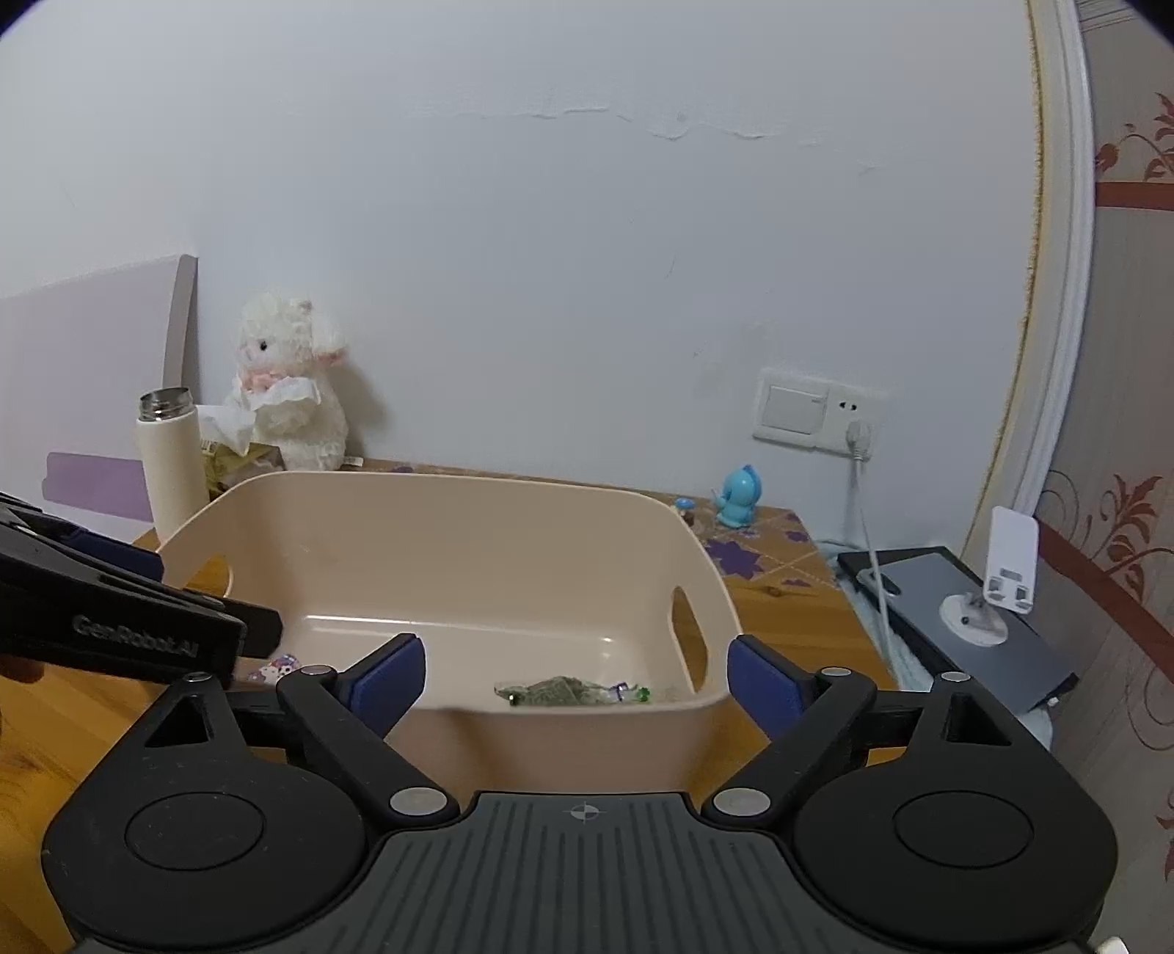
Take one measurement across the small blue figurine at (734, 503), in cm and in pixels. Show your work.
Real size ≈ 7.3 cm
Edge pixels: (727, 526), (748, 464)
Size in pixels = √((748 − 727)² + (526 − 464)²) = 65 px
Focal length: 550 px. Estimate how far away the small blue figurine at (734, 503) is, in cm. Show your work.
Distance from the camera = focal length × real size / size in pixels = 550 × 7.3 / 65 = 61.8 cm
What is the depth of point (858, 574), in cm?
60.0
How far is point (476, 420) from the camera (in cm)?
65.2
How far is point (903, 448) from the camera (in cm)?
63.8
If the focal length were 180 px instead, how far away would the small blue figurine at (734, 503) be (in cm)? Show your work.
Distance from the camera = focal length × real size / size in pixels = 180 × 7.3 / 65 = 20.2 cm
